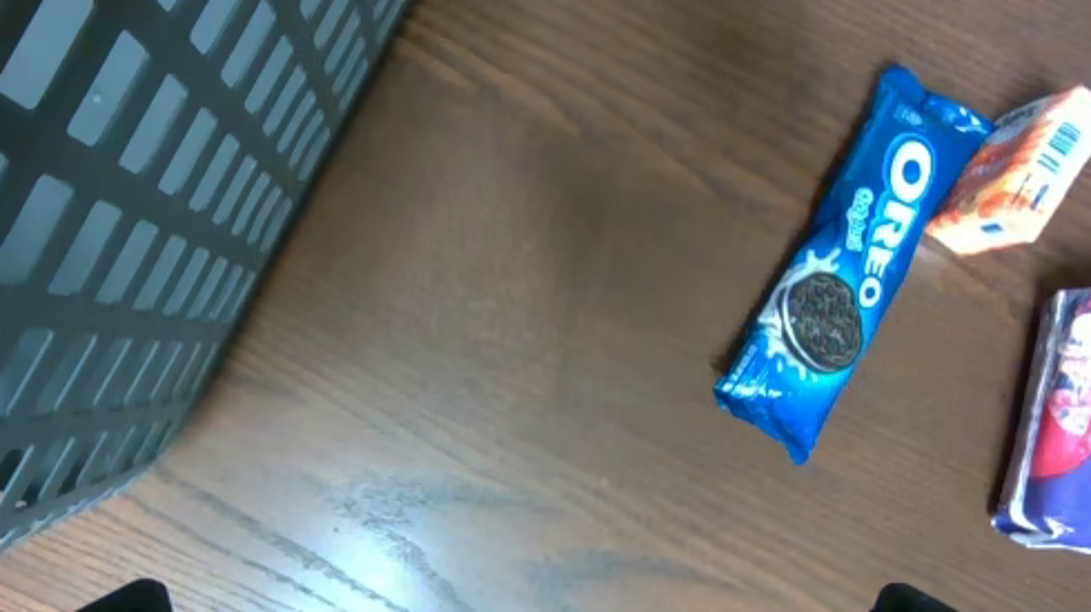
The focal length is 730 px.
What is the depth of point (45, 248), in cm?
16.2
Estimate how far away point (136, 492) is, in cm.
36.4
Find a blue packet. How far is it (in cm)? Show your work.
Pixel: (922, 134)
Edge pixels: (756, 424), (940, 96)
Span in the image = √((940 − 756)² + (424 − 96)²) = 376 px
Actual span ≈ 19.1 cm
Depth = focal length × actual span / span in the image = 730 × 19.1 / 376 = 37.1 cm
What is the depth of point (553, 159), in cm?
37.5
